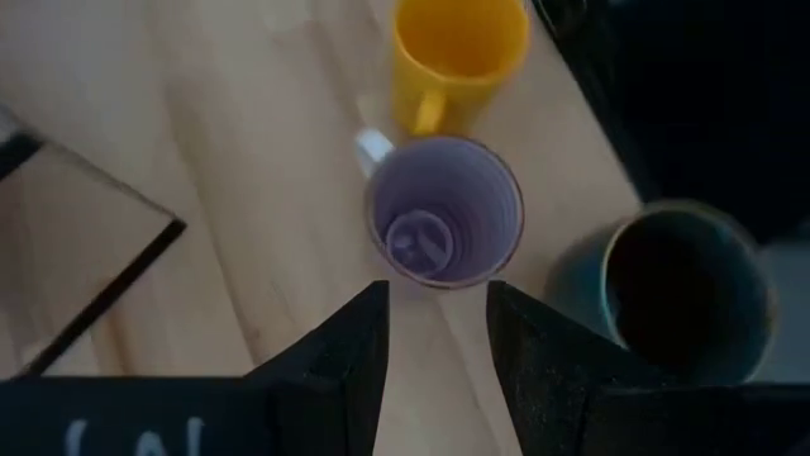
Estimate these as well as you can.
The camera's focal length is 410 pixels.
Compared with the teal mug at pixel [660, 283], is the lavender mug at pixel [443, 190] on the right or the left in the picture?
left
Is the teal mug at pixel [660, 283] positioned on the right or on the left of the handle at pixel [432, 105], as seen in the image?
right
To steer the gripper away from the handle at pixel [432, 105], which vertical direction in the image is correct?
down
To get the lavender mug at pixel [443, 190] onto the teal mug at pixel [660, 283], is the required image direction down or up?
down
